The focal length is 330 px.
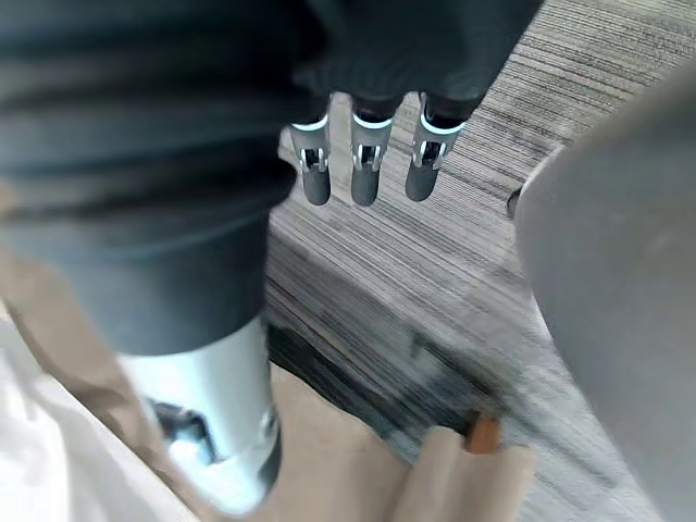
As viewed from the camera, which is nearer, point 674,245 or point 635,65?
point 674,245

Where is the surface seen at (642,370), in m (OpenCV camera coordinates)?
(0.115, 0.037, 0.123)

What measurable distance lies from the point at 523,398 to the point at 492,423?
7.4 cm

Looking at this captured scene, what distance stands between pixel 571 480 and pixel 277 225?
786 mm

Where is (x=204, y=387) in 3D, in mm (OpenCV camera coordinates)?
(-28, 24, 68)

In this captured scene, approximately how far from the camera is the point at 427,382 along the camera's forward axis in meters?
0.68

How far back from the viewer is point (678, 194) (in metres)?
0.12

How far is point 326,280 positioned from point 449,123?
2.177 feet

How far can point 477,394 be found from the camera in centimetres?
62.8

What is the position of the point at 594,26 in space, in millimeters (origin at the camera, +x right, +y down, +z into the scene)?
(391, -379, 492)

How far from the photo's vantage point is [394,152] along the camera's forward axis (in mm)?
659

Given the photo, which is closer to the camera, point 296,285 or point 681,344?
point 681,344

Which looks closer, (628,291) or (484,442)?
(628,291)

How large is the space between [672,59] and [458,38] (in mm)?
659

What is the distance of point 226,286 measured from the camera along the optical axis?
0.206 feet

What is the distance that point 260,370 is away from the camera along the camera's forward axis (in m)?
0.08

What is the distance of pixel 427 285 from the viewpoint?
0.66 meters

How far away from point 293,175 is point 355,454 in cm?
47.8

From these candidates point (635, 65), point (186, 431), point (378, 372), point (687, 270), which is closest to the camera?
point (186, 431)

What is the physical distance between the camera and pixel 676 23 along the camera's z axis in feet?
1.47

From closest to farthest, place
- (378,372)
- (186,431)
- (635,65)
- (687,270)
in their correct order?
(186,431) → (687,270) → (635,65) → (378,372)

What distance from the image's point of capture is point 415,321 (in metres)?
0.68

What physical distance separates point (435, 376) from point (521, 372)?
0.16 m
